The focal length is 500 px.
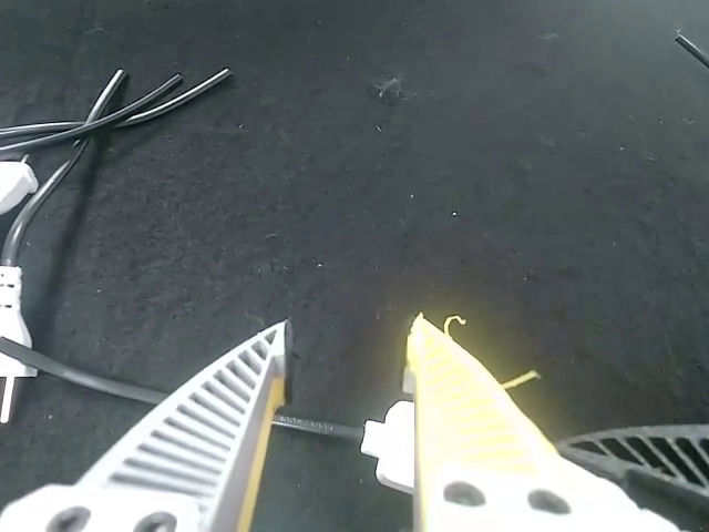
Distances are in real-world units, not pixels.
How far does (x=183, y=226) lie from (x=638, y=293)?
0.215 meters

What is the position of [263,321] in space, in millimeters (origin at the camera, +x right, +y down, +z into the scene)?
(-32, 26, 205)

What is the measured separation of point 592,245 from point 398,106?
12.4 centimetres

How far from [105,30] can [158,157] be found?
0.094 m

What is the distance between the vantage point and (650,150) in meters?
0.295

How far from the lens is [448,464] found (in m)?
0.076

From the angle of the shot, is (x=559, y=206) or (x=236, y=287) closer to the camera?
(x=236, y=287)

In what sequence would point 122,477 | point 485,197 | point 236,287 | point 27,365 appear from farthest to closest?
point 485,197, point 236,287, point 27,365, point 122,477

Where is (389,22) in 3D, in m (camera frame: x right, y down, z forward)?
(0.030, -0.146, 0.314)

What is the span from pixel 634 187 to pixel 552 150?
49 mm

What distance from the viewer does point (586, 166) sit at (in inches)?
11.01

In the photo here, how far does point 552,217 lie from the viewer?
25.8 centimetres

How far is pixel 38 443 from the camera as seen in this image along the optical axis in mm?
171

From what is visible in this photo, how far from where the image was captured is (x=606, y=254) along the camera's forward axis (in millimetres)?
252

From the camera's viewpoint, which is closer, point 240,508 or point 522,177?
point 240,508

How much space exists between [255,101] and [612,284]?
20.0 centimetres

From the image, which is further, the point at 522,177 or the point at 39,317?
the point at 522,177

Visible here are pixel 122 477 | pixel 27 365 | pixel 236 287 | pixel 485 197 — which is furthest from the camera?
pixel 485 197

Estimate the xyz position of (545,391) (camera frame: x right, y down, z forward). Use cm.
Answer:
(8.5, 5.6, 21.1)

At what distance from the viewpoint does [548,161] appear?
27.7 cm

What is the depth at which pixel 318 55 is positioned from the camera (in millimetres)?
289

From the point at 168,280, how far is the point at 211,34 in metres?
0.155

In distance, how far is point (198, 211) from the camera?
22.6 cm
